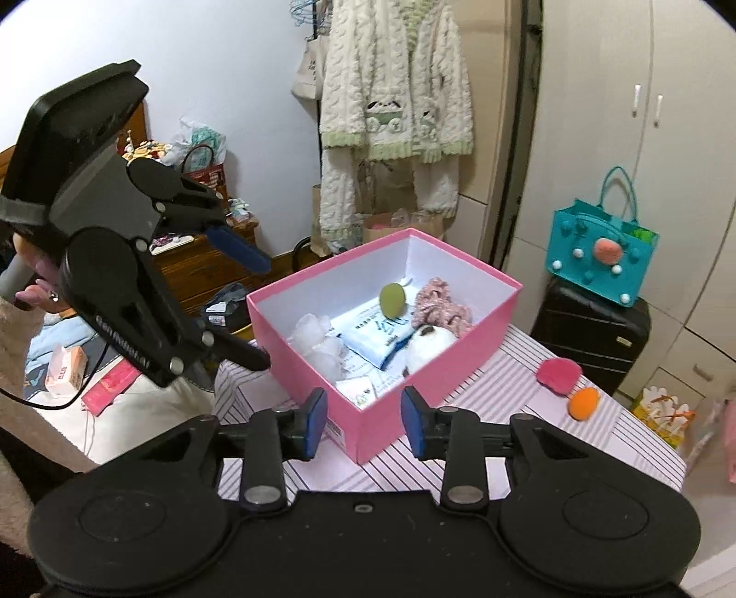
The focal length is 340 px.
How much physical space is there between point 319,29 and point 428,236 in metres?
1.181

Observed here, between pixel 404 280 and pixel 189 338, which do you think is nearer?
pixel 189 338

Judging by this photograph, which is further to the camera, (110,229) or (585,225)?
(585,225)

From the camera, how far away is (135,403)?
2.011 feet

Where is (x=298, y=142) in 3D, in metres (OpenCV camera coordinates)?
(-0.296, -0.812, 1.409)

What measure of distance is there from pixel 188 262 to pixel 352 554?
3.847ft

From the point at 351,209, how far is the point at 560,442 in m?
1.087

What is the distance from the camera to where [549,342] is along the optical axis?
0.908 meters

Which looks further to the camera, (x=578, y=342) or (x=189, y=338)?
(x=578, y=342)

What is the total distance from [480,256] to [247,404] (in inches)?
48.15

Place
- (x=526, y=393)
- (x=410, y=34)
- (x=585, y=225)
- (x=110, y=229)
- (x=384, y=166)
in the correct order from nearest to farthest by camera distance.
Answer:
(x=110, y=229)
(x=526, y=393)
(x=585, y=225)
(x=410, y=34)
(x=384, y=166)

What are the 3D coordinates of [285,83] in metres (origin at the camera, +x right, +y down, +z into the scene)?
(-0.333, -1.014, 1.199)

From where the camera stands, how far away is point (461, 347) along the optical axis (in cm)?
34.1

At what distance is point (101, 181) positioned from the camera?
137 mm

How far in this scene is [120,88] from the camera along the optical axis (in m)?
0.110

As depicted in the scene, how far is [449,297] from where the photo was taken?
47.3cm

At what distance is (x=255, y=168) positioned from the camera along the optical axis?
1.362 meters

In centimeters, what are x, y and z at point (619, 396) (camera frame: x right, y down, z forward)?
(96.2, 29.1, 99.7)

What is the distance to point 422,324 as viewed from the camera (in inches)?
17.86

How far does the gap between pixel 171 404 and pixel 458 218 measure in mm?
1220

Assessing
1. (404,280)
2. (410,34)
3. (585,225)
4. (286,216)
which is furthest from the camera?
(286,216)

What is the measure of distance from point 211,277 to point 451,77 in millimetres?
1065

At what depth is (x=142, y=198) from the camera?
162mm
